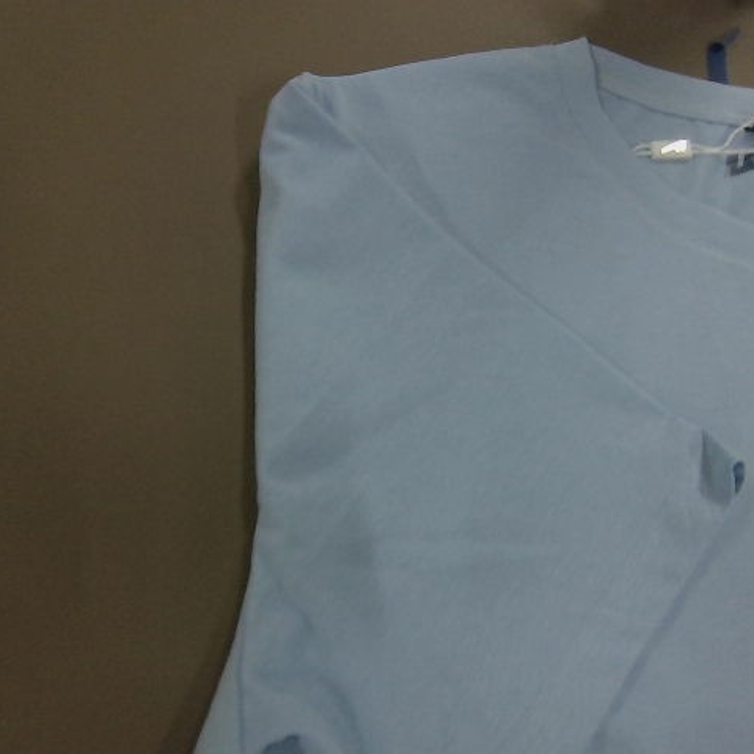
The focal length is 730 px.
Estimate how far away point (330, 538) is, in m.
0.246
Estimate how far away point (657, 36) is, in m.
0.346
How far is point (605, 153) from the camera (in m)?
0.319
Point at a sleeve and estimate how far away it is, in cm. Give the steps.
Pixel: (489, 517)
Edges: (256, 414), (744, 466)
Span in the image = sqrt((744 - 256)^2 + (466 - 414)^2) = 491 px
True span: about 18.2 cm
Distance = focal length * true span / span in the image = 730 * 18.2 / 491 = 27.1 cm
